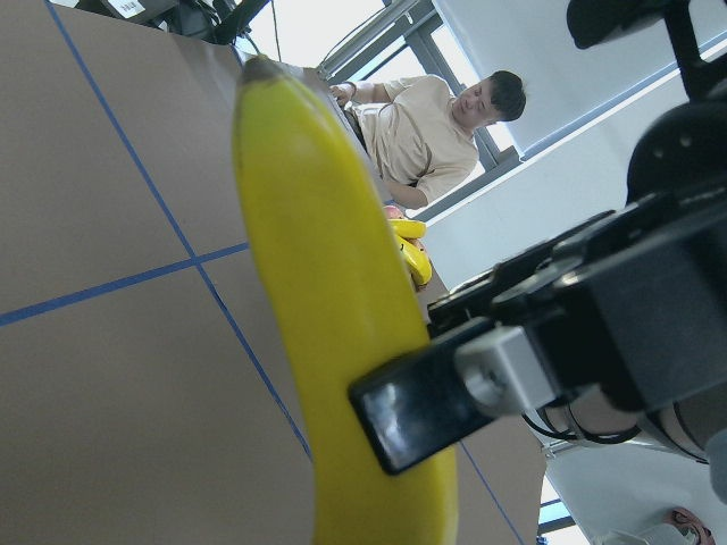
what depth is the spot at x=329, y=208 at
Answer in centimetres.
About 13.8 centimetres.

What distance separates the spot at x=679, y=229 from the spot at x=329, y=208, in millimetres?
Somewhere around 82 millimetres.

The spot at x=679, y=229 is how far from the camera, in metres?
I'd say 0.115 metres.

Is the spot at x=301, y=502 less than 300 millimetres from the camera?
no

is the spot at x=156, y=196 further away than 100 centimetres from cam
no

